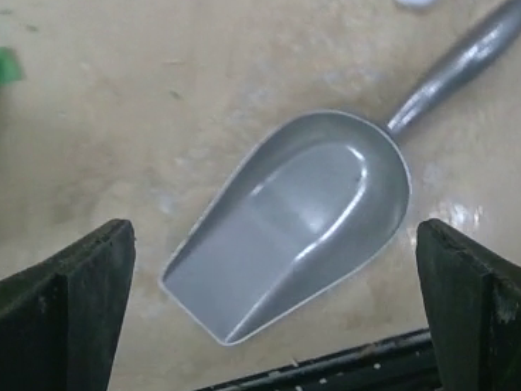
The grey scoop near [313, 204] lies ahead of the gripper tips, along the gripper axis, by 10.0 cm.
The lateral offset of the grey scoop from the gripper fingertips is 2.0 cm right.
